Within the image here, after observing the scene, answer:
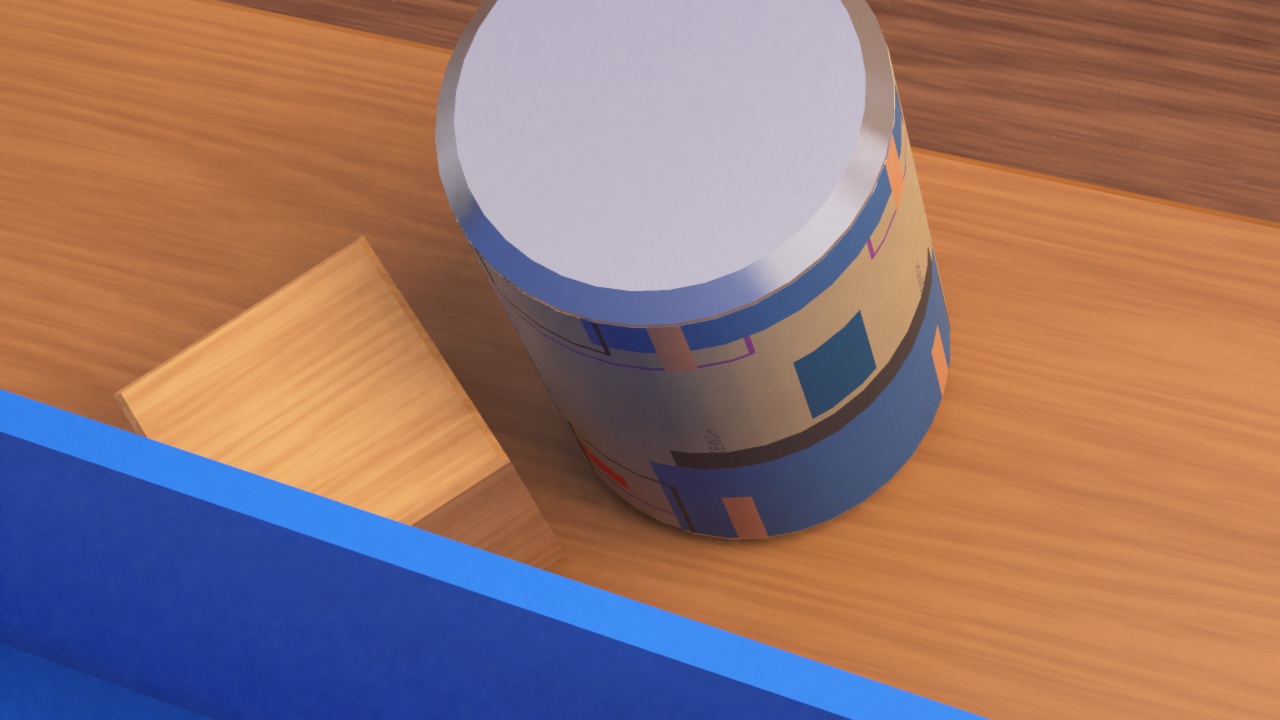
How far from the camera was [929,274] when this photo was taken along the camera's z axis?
581 millimetres

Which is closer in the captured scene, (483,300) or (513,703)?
(513,703)

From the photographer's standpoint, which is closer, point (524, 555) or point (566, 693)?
point (566, 693)

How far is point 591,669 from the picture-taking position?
45.5 centimetres

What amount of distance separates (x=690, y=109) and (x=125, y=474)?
0.394 feet

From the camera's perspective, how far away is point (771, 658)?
1.406 feet

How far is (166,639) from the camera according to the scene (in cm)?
56.0

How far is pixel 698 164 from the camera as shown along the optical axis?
52.4 centimetres

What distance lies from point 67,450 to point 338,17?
4.183 feet

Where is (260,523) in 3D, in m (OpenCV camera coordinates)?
(-0.051, 0.022, 0.450)

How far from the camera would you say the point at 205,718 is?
0.619m

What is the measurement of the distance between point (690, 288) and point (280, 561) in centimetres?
8.5

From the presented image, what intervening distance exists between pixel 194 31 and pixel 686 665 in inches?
11.22

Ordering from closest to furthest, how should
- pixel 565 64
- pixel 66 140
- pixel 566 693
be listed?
pixel 566 693 < pixel 565 64 < pixel 66 140

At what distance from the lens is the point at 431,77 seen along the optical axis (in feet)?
2.181

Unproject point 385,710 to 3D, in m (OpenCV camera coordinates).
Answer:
(-0.041, 0.057, 0.543)

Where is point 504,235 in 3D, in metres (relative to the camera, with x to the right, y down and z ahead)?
(-0.021, -0.019, 0.525)

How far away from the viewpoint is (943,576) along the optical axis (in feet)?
1.993

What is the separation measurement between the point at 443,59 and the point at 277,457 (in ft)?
0.382

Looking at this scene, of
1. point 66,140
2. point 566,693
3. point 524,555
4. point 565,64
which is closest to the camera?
point 566,693

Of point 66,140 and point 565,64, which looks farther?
point 66,140

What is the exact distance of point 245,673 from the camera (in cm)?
56.1

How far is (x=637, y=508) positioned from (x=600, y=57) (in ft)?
0.368
